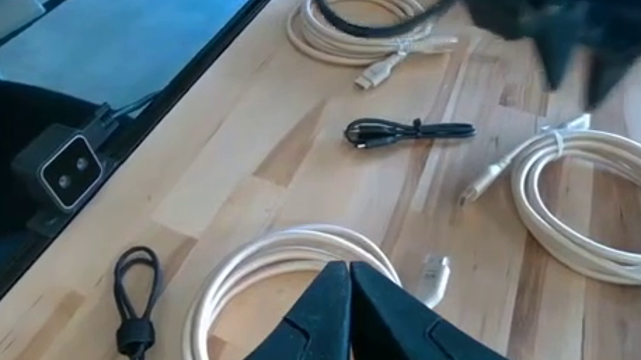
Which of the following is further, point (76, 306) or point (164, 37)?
point (164, 37)

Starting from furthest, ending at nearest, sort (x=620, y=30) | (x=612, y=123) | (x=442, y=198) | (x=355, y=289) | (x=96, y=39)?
(x=96, y=39)
(x=612, y=123)
(x=442, y=198)
(x=620, y=30)
(x=355, y=289)

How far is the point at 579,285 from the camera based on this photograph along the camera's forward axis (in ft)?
1.035

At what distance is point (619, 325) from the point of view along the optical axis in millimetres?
297

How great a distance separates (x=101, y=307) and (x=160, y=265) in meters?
0.045

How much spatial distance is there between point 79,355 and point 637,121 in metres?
0.496

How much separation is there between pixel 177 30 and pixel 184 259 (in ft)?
5.888

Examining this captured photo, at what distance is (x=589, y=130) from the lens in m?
0.387

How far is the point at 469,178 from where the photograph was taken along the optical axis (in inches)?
14.66

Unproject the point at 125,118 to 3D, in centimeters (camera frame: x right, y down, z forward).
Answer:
(-16.3, -5.1, 37.5)

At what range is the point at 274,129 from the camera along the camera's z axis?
398 mm

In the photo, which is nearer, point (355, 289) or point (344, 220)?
point (355, 289)

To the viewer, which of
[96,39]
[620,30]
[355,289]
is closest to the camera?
[355,289]

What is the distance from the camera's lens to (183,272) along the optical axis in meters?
0.308

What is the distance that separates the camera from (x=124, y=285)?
300mm

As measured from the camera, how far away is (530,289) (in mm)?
311

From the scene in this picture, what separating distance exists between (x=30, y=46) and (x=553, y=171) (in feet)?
6.653

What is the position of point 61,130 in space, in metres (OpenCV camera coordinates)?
(-0.181, -0.034, 0.311)

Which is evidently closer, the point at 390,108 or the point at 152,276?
the point at 152,276

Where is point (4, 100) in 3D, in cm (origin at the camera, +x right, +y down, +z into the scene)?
(-40.7, -10.3, 57.4)

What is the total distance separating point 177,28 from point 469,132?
177.4 cm

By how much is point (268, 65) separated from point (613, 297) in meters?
0.351

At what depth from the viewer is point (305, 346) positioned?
0.209 feet
